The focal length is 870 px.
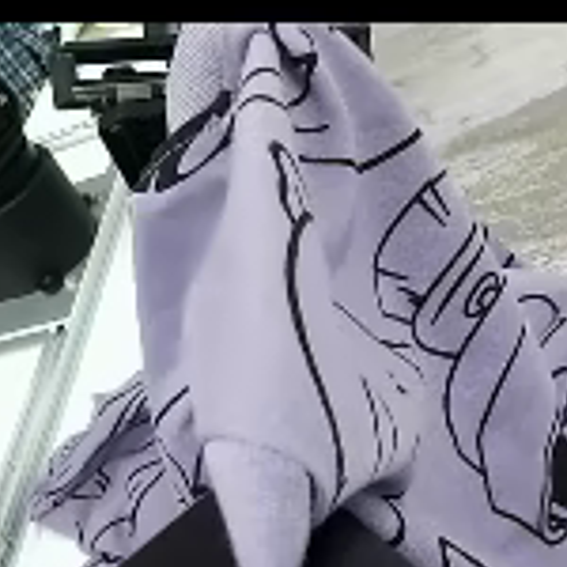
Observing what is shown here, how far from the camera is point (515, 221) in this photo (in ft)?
1.78

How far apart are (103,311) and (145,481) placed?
10.10 inches

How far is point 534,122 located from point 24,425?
409 millimetres

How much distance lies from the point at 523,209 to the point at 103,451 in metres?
0.29

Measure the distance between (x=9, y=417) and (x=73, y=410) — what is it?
58mm

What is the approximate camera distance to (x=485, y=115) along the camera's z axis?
0.65 m

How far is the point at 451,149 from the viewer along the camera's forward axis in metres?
0.63

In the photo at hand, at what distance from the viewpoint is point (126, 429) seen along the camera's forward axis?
455 millimetres

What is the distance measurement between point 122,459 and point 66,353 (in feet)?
0.61

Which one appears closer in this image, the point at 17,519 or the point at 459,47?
the point at 17,519

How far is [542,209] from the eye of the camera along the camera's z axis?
543 mm

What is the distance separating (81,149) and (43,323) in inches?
11.32

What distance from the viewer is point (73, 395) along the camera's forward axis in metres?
0.60

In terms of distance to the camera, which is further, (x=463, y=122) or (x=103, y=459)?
(x=463, y=122)

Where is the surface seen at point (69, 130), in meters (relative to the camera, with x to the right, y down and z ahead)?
(-0.230, -0.164, 0.955)

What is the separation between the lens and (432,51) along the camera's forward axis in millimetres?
754

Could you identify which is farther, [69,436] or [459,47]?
[459,47]

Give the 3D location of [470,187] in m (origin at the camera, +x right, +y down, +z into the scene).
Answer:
(0.124, -0.063, 0.589)

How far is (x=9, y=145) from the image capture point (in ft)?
2.20

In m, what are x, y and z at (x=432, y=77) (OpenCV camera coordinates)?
(0.119, -0.163, 0.721)

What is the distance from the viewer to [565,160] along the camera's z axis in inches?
22.50
